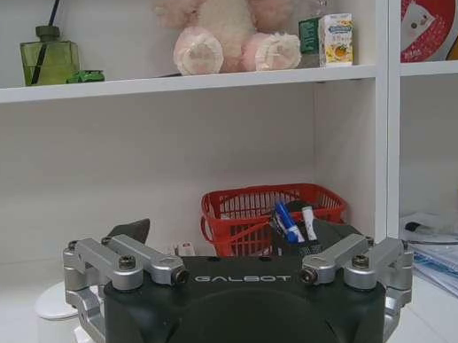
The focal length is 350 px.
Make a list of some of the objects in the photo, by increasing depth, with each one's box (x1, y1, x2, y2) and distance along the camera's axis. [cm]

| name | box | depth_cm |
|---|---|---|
| blue marker | [276, 202, 305, 244] | 48.2 |
| small juice carton | [319, 13, 353, 66] | 52.2 |
| green toy car | [66, 70, 105, 84] | 52.9 |
| red plastic basket | [201, 183, 346, 257] | 56.6 |
| green glass diffuser bottle | [20, 26, 80, 86] | 63.7 |

